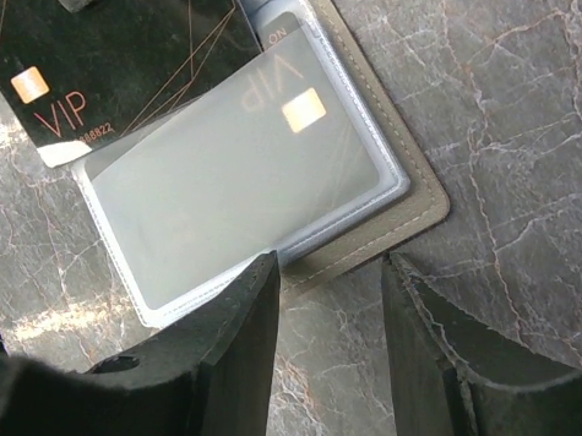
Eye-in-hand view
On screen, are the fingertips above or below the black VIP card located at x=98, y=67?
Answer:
The fingertips appear below the black VIP card located at x=98, y=67 in the image.
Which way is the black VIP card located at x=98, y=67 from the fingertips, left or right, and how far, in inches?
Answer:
Roughly 2.7 inches to the left for the black VIP card located at x=98, y=67.
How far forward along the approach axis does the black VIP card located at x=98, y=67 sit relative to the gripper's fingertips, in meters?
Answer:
Roughly 0.048 meters.
